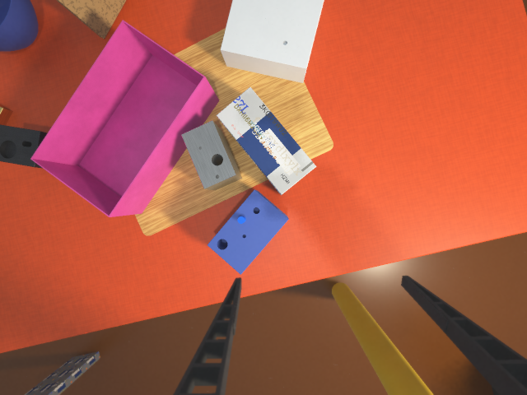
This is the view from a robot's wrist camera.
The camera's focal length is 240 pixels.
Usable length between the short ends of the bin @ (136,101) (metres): 0.244
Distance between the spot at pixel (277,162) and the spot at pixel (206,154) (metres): 0.109
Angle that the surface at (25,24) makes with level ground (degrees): 71
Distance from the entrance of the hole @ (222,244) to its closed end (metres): 0.031
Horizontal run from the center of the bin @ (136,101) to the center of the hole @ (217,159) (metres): 0.157
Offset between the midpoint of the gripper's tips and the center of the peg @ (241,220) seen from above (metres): 0.080
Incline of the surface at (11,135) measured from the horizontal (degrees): 0
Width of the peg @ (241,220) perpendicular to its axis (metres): 0.010
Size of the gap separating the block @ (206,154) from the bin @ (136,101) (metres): 0.009
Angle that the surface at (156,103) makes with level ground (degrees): 0
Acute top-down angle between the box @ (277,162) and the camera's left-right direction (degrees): 51
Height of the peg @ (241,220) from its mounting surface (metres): 0.014
